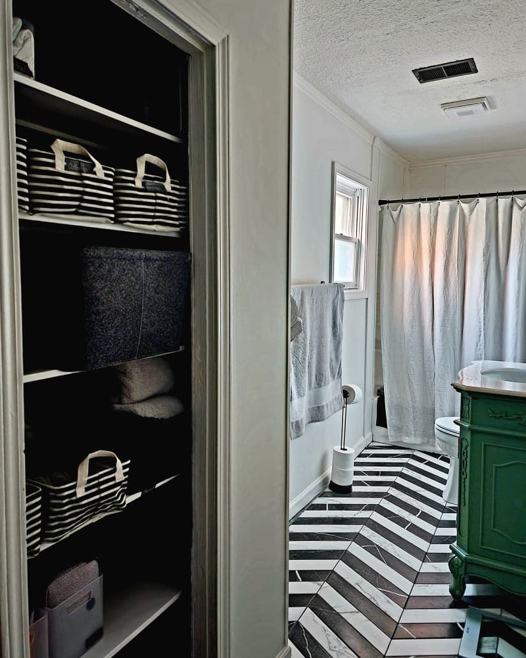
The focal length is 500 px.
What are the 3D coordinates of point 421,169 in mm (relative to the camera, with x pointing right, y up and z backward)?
(1402, 1408, -4445)

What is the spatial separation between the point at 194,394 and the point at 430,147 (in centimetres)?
344

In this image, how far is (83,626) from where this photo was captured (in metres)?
1.19

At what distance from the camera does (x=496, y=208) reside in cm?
359

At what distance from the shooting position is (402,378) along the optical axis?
3932mm

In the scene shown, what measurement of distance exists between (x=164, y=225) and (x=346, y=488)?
243 centimetres

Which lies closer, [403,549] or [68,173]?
[68,173]

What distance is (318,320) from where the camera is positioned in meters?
2.85

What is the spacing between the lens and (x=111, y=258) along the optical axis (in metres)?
1.09

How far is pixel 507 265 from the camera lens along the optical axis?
3.61 metres

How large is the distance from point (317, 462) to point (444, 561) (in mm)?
945

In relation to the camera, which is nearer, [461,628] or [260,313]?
[260,313]

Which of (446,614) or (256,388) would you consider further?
(446,614)

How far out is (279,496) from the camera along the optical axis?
5.52 feet

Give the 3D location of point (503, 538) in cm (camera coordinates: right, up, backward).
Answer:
(96, -84, -202)

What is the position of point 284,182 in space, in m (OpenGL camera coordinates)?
(0.07, 0.47, -1.60)

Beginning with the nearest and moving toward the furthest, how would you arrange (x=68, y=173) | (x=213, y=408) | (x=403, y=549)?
(x=68, y=173)
(x=213, y=408)
(x=403, y=549)

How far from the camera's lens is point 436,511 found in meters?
2.99

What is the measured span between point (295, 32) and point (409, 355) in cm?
250

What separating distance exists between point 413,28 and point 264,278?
1395 millimetres

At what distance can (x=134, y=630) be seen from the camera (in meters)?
1.29

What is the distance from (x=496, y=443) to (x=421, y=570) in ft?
2.64

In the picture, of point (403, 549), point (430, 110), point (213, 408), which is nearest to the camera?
point (213, 408)
